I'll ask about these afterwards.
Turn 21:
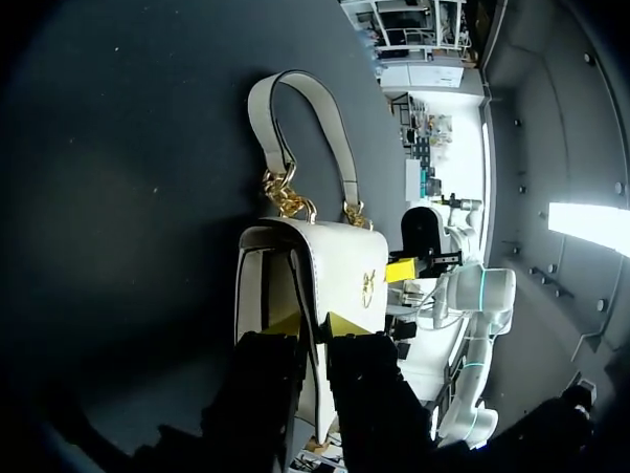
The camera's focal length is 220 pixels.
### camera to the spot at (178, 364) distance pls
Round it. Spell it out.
Eight centimetres

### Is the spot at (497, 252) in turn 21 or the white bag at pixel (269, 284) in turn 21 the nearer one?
The white bag at pixel (269, 284) in turn 21

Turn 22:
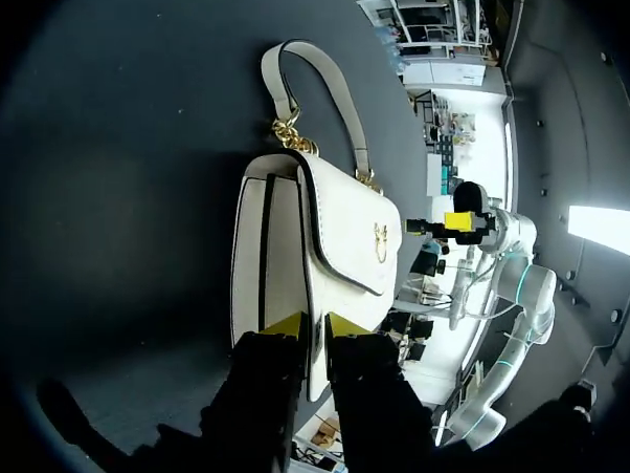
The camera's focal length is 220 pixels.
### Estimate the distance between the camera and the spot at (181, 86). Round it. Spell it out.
Eight centimetres

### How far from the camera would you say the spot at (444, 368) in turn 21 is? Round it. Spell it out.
Four hundred forty-seven centimetres

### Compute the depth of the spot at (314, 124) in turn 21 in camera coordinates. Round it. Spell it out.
Eighteen centimetres

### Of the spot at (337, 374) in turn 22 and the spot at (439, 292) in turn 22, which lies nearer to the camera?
The spot at (337, 374) in turn 22

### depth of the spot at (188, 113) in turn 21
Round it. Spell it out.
Seven centimetres

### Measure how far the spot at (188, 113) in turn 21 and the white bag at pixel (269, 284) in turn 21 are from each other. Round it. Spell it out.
Nine centimetres

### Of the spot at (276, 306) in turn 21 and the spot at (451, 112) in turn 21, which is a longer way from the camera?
The spot at (451, 112) in turn 21

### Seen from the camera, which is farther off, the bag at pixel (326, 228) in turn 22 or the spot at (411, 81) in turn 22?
The spot at (411, 81) in turn 22

